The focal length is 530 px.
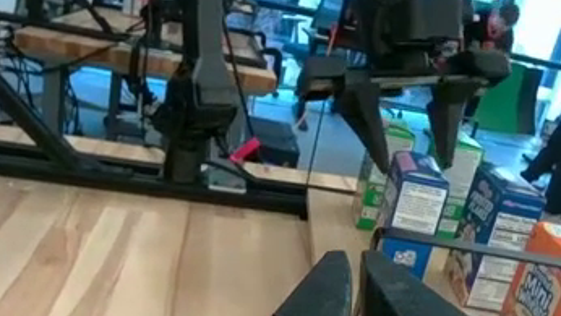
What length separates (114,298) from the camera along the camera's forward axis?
0.481 m

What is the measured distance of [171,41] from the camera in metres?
1.771

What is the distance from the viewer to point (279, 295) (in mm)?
534

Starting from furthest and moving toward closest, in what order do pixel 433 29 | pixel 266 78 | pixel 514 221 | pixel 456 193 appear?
pixel 266 78 → pixel 456 193 → pixel 514 221 → pixel 433 29

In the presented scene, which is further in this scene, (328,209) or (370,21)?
(328,209)

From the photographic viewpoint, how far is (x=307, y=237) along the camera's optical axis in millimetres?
672

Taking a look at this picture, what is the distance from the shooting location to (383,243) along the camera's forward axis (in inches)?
12.59

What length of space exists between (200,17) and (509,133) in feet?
14.786

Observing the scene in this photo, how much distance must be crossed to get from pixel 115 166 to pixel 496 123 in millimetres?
4452

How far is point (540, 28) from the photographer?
457.1 centimetres

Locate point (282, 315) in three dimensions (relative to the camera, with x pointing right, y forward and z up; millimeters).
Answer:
(0, 76, -23)

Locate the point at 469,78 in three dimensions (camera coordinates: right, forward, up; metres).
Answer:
(0.164, 0.455, 0.069)

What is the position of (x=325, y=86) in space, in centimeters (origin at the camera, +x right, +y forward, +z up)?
(3.8, 44.8, 5.9)

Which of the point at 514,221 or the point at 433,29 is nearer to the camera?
the point at 433,29

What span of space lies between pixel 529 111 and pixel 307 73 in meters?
4.695

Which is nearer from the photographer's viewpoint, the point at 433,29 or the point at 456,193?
the point at 433,29

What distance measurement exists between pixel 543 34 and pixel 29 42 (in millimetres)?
4322

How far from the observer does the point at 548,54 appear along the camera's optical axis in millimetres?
4613

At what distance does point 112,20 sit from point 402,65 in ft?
5.408

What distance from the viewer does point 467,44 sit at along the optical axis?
1.489 feet

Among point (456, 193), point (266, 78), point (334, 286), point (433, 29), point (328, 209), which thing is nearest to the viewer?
point (334, 286)

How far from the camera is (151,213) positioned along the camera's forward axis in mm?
661

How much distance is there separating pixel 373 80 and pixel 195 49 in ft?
0.936
